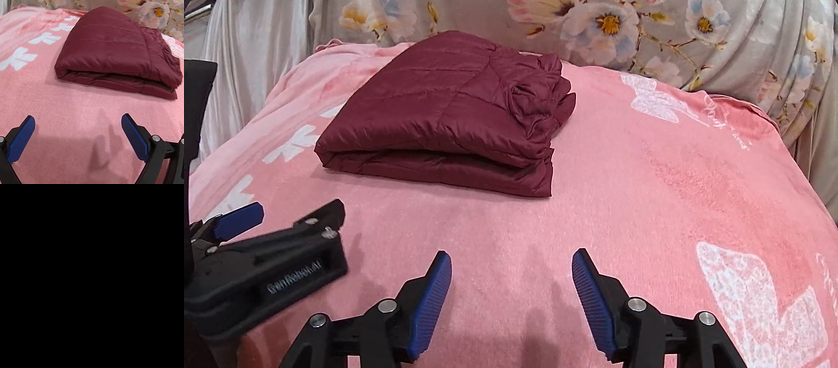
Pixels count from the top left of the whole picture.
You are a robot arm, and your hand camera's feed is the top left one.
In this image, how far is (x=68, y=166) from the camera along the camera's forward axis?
0.105 metres

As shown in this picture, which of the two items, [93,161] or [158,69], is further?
[158,69]

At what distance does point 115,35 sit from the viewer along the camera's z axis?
7.41 inches

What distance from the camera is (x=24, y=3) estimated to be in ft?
1.526

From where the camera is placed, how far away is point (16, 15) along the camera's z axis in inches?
15.07

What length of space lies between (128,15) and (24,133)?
2.280ft

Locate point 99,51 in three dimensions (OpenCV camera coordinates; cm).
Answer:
(1.2, -6.1, 16.5)

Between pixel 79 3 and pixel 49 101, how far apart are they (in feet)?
2.027

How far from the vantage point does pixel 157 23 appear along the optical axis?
1.712 ft

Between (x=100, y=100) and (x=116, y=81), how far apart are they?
1.60 inches

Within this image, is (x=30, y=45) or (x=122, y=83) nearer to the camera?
(x=122, y=83)

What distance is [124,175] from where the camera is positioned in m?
0.103

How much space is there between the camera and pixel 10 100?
151 mm

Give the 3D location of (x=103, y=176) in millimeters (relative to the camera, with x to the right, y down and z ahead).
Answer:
(16, 94, 101)

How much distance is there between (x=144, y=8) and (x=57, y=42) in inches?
20.70

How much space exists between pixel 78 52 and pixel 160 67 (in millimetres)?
137

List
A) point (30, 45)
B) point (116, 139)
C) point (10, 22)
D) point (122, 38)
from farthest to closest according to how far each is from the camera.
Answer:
point (10, 22), point (30, 45), point (122, 38), point (116, 139)

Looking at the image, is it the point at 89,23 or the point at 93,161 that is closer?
the point at 93,161

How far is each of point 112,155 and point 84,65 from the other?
5.09 inches

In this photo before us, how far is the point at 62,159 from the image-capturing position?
0.110m

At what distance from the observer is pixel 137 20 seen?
53.6 cm

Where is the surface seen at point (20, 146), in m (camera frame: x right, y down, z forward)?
(-0.056, 0.046, 0.071)

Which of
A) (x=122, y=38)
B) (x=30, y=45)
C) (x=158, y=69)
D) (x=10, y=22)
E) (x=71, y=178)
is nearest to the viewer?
(x=71, y=178)
